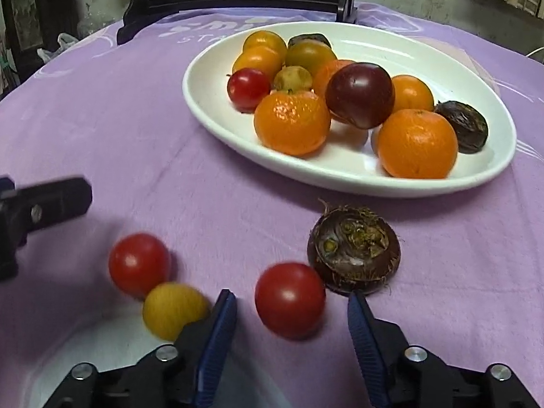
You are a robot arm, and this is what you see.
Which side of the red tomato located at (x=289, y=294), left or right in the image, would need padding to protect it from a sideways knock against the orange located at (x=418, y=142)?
Right
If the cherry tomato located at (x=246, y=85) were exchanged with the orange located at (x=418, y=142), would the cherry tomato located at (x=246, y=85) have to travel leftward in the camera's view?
No
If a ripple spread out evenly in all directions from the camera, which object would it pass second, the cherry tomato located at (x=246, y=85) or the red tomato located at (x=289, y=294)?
The cherry tomato
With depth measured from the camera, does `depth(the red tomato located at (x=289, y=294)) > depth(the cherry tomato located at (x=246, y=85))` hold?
No
